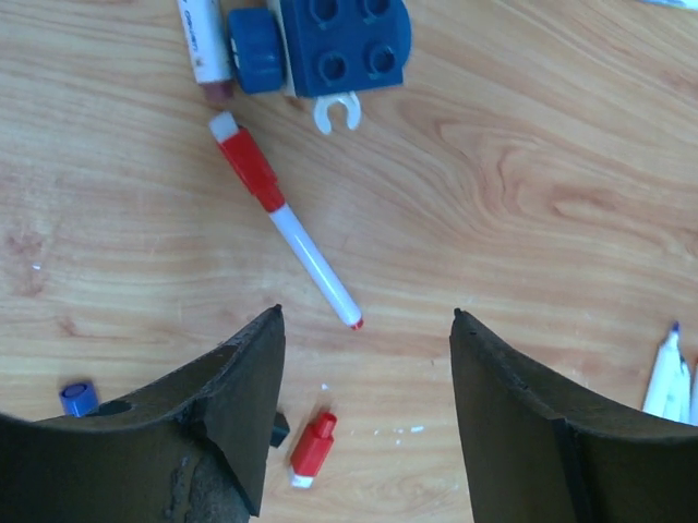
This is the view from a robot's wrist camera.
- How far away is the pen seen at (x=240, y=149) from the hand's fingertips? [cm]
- 8.0 cm.
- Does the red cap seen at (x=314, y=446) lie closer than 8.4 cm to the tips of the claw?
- No.
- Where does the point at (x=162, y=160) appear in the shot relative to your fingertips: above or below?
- Above.
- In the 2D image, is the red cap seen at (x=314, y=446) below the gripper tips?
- Yes.
